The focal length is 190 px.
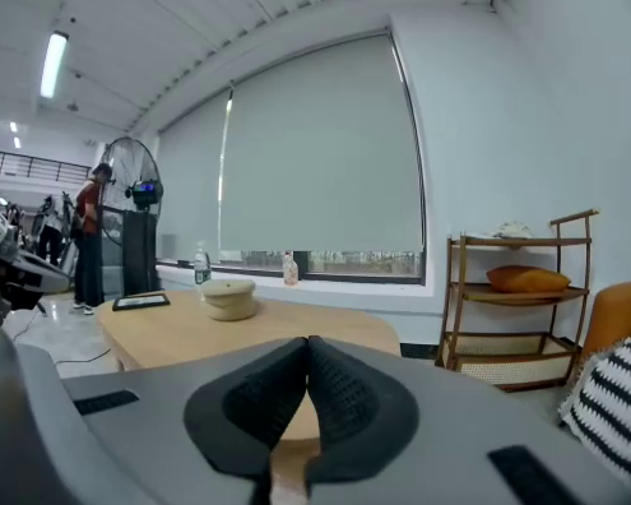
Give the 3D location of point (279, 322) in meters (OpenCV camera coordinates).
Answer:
(-0.104, 0.206, 0.551)

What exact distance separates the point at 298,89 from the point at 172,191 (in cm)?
216.0

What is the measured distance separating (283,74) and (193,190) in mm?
1728

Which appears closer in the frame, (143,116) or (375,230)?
(375,230)

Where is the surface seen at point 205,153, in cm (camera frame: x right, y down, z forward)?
(-134.2, -120.3, 199.8)

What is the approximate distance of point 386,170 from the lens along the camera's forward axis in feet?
4.294

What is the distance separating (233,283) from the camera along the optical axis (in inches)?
22.22

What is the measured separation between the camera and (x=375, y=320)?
56.2 cm

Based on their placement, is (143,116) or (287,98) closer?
(287,98)

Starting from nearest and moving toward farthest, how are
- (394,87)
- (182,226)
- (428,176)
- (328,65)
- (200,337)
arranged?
(200,337) < (428,176) < (394,87) < (328,65) < (182,226)

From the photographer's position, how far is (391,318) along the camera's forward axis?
1.131 m

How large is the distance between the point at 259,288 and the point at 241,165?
4.126ft

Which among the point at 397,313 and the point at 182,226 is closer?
the point at 397,313

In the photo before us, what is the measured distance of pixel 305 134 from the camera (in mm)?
1519

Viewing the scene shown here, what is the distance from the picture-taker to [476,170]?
90.5cm

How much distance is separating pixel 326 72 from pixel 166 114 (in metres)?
2.684

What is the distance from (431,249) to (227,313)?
1.186m

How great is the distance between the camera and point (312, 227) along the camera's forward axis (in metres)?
1.533

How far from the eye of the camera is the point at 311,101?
1.482 m

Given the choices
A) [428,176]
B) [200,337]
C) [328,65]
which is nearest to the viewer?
[200,337]

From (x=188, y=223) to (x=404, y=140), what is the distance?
98.03 inches

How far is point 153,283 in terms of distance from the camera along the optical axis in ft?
6.883

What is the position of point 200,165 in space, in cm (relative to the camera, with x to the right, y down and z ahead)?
(-141.8, -107.1, 203.4)
